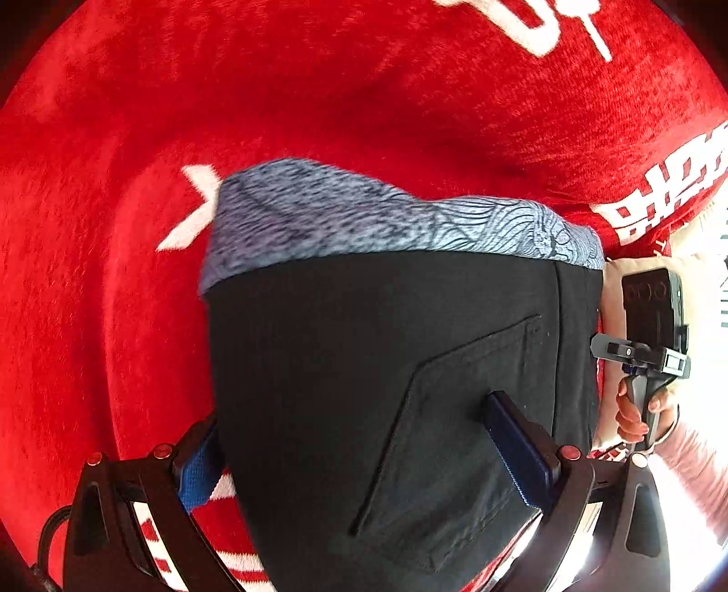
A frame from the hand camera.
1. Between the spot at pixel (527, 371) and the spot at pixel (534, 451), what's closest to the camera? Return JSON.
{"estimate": "spot at pixel (534, 451)"}
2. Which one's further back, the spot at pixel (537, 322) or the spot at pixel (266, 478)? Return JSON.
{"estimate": "spot at pixel (537, 322)"}
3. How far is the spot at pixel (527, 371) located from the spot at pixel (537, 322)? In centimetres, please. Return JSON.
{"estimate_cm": 2.6}
